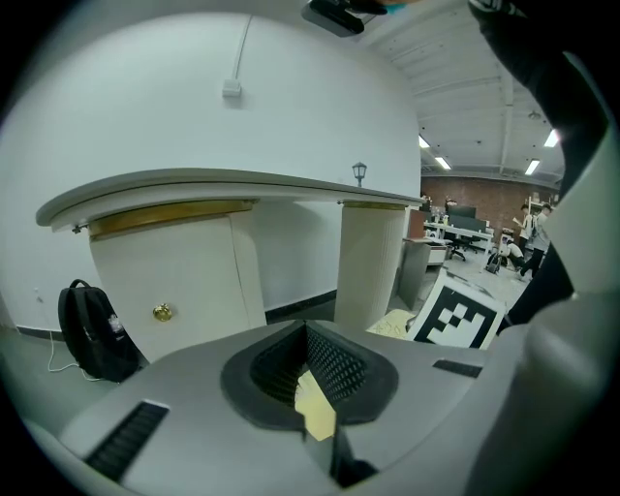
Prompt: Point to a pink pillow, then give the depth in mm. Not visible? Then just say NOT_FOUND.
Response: NOT_FOUND

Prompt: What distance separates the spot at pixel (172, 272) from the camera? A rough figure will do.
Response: 158 millimetres

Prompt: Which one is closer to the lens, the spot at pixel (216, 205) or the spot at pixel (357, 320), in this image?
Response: the spot at pixel (216, 205)

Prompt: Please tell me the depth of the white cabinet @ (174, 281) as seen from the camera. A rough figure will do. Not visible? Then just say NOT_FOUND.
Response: 161 millimetres

